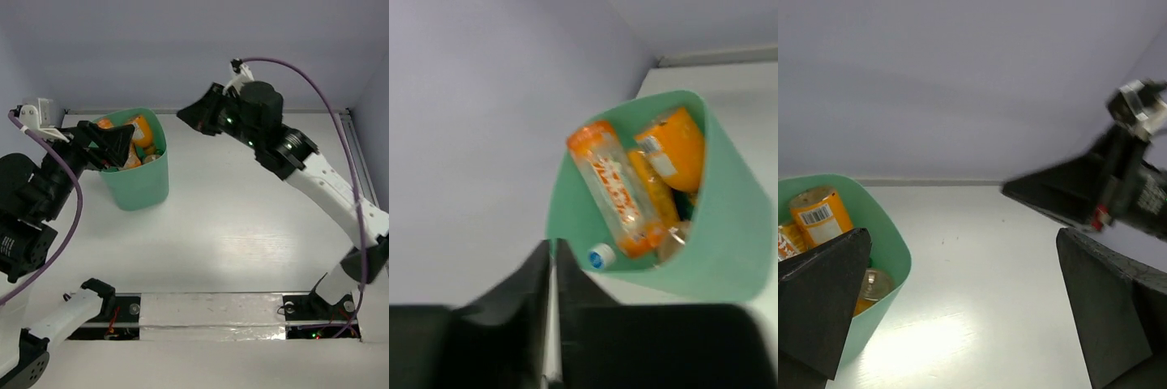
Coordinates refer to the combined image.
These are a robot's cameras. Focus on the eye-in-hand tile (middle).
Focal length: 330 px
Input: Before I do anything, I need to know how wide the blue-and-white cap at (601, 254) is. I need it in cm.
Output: around 3.2 centimeters
